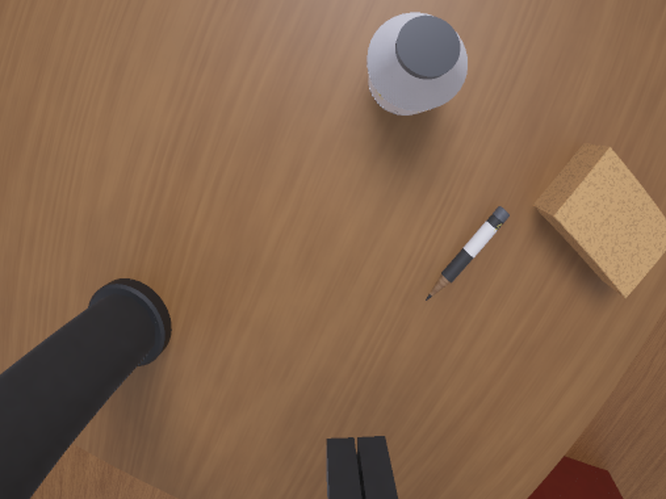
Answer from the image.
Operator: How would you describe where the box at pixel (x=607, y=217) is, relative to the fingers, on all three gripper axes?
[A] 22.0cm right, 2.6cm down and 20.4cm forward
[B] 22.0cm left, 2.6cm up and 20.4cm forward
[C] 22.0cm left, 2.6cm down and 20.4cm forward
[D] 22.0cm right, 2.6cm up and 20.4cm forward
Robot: D
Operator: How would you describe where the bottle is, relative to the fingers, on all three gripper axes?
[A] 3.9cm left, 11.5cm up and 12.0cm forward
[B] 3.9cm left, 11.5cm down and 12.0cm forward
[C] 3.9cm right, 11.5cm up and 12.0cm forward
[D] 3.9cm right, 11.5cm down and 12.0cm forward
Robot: C
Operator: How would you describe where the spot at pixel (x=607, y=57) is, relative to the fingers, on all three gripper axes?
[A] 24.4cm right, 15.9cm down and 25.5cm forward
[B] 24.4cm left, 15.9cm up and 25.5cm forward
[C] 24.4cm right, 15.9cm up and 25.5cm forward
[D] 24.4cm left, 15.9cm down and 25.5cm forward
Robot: C
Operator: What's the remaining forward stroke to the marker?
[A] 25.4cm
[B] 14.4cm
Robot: A
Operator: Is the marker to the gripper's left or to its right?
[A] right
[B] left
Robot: A
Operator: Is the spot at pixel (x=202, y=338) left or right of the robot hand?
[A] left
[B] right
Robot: A
